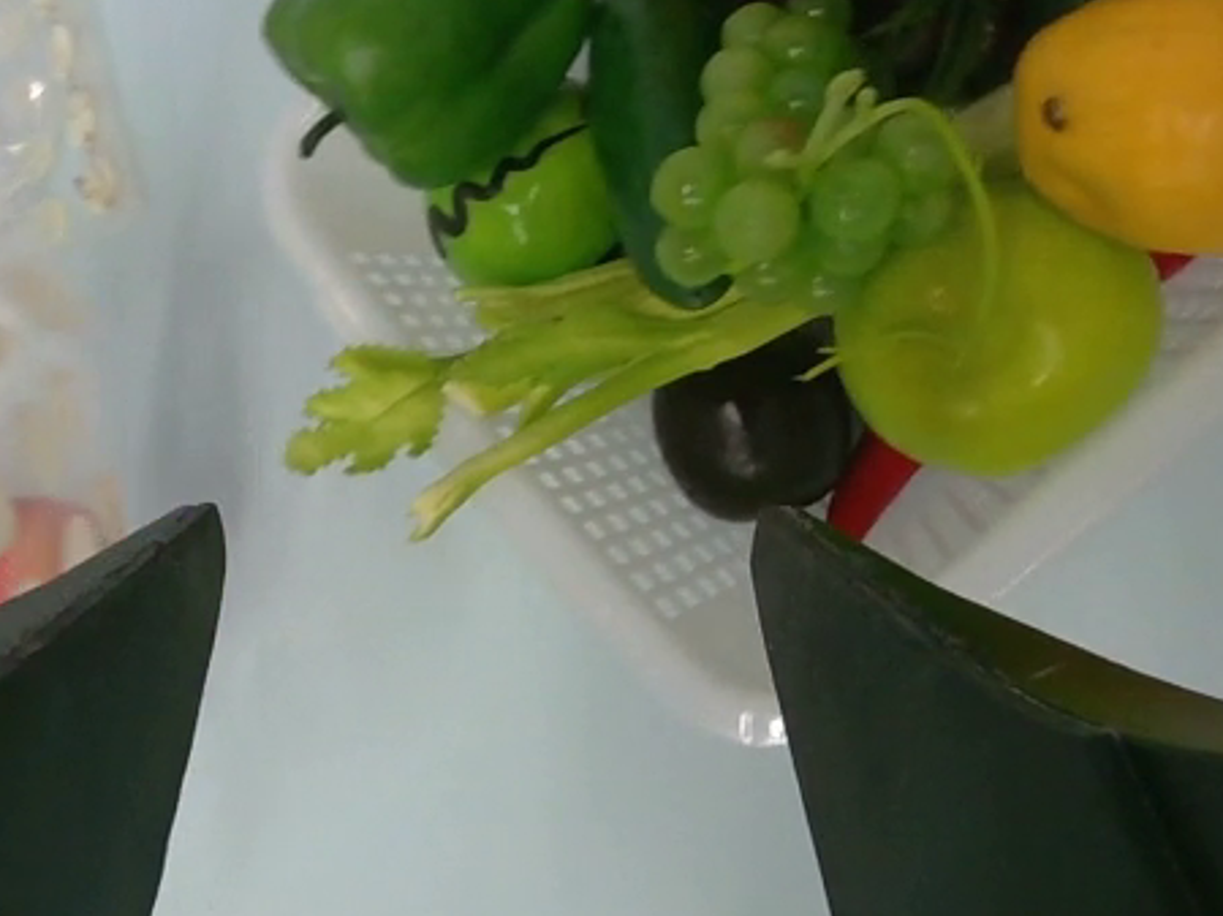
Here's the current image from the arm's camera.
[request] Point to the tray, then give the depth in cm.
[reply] <615, 531>, 32.1 cm
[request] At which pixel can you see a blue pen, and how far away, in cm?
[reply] This photo doesn't show any blue pen.
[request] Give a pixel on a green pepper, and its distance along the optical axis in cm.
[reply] <422, 20>, 29.3 cm
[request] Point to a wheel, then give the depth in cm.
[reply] I can't tell, because I don't see any wheel.
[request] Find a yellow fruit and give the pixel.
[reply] <1199, 91>
